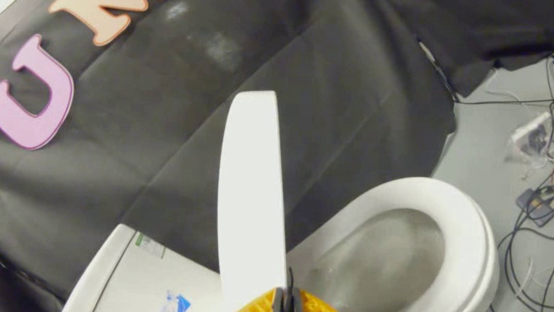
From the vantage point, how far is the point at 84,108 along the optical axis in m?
0.557

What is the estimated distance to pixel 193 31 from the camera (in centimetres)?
63.3

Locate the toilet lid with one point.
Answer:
(250,194)

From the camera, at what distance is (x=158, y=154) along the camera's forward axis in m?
0.631

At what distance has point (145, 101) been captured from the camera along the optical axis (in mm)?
613

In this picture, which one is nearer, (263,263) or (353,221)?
(263,263)

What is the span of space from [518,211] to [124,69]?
109.4 centimetres

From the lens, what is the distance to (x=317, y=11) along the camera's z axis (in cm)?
75.9

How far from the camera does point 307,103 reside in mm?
745

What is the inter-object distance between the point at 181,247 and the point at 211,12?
73.4 centimetres

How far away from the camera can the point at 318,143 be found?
2.467ft

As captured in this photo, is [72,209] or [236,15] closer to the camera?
[72,209]

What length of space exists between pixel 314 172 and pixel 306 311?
2.133ft

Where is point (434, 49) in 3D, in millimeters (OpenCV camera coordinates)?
(611, -514, 874)

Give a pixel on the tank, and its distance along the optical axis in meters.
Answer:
(132, 304), 0.297 meters

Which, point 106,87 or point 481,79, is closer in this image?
point 106,87

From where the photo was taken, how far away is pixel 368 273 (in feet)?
1.349

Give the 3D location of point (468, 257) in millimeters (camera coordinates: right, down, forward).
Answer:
(204, 118, 215)

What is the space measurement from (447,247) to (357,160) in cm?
55.2

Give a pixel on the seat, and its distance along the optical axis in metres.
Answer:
(474,243), 0.220 metres
